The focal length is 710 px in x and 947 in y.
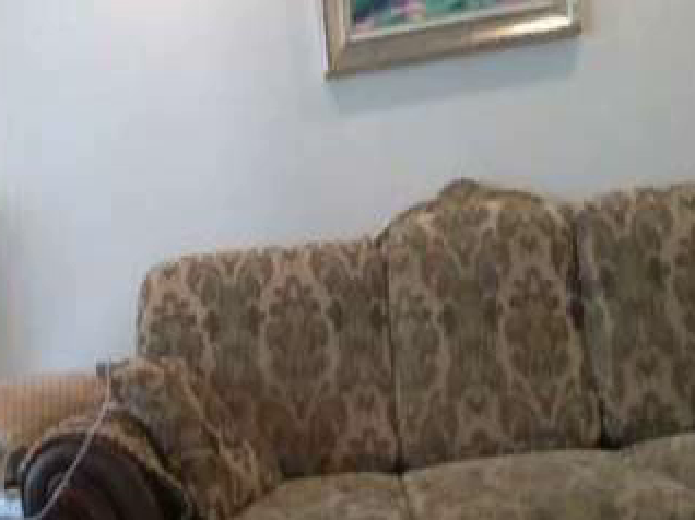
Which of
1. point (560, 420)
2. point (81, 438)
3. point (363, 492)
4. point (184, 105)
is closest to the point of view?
point (81, 438)

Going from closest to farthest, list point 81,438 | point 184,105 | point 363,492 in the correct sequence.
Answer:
1. point 81,438
2. point 363,492
3. point 184,105

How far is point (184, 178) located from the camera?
234.9 centimetres

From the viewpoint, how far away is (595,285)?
2056 mm

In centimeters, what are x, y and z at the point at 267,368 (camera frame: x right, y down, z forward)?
(-22.8, 22.8, 198.1)

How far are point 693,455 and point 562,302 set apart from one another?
17.50 inches

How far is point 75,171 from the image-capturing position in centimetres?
234.0

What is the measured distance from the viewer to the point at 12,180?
2.333 meters

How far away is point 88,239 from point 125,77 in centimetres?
43.2

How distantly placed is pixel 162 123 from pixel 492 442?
50.95 inches

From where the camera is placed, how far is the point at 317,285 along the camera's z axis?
6.708 feet

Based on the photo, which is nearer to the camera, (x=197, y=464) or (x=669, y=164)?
(x=197, y=464)

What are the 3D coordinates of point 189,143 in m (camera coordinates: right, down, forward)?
(-0.535, -0.295, 2.357)

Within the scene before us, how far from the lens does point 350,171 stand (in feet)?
7.781

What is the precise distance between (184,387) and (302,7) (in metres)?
1.151

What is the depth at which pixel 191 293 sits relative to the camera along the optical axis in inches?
79.76

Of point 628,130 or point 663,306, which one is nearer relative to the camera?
point 663,306

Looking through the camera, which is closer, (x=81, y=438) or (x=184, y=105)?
(x=81, y=438)

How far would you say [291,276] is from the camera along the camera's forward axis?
6.724 feet

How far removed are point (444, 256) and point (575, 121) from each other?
2.056ft

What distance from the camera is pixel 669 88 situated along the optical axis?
2411mm

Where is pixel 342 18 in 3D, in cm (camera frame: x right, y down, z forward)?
(-3.0, -58.5, 238.2)

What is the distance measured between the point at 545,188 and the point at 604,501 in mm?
1075
